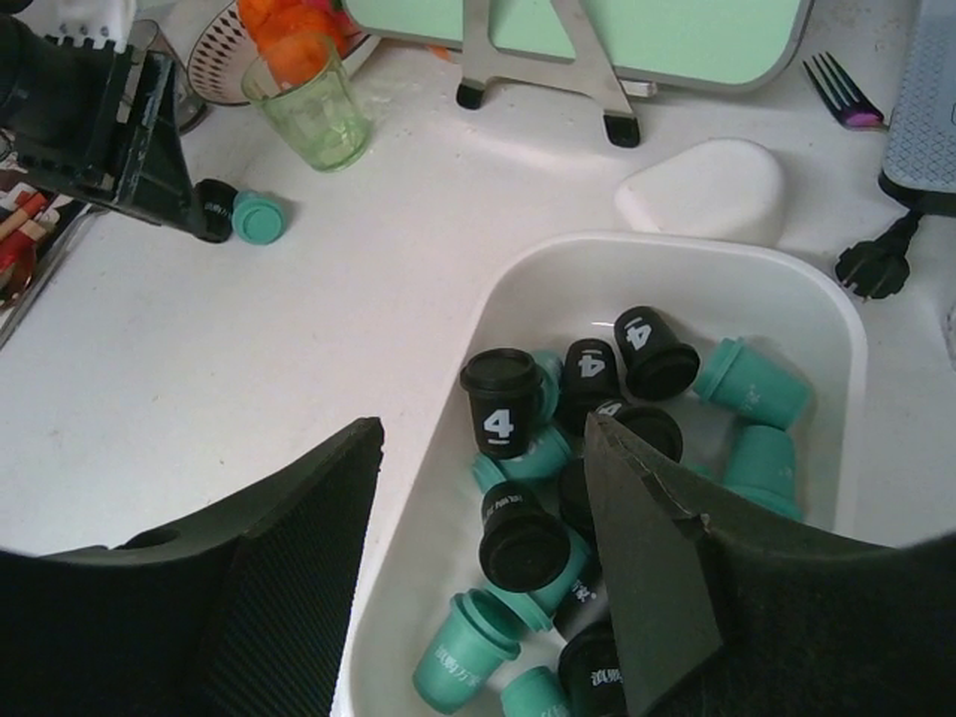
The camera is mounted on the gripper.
Give the along-axis distance from the fingertip plane to the fork. About 275 mm.
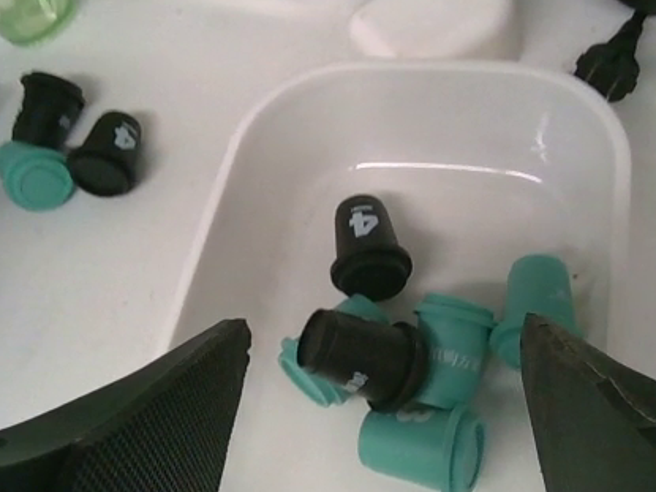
Give the along-axis distance from the fingertip plane to the numbered black capsule at (x=373, y=266). About 90 mm.
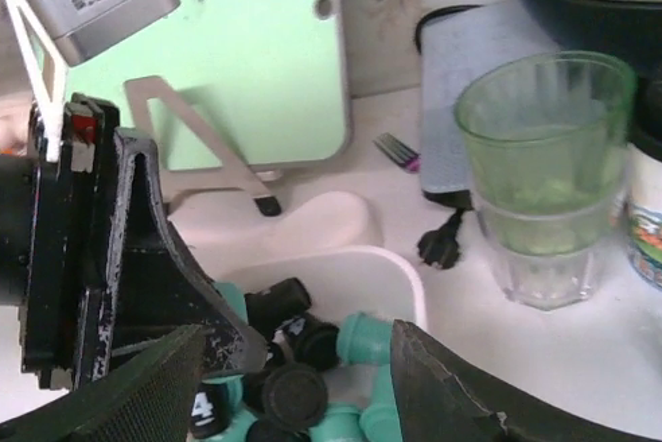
Give the along-axis distance from the fingertip plane to the fork. About 308 mm.
